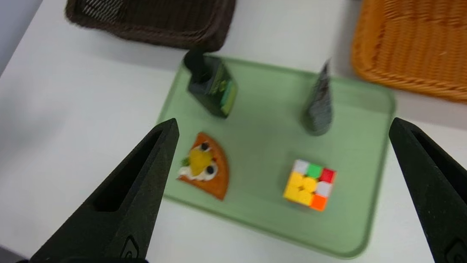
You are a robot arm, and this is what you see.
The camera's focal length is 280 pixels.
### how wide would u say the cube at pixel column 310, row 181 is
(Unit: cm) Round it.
6cm

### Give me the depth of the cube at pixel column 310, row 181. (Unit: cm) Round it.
37cm

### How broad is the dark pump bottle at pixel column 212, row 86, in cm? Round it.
6cm

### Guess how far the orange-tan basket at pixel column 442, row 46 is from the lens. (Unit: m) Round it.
0.44m

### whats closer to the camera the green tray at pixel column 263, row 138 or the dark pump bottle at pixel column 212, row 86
the dark pump bottle

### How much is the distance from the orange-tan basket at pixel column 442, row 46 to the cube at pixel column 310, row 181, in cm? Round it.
31cm

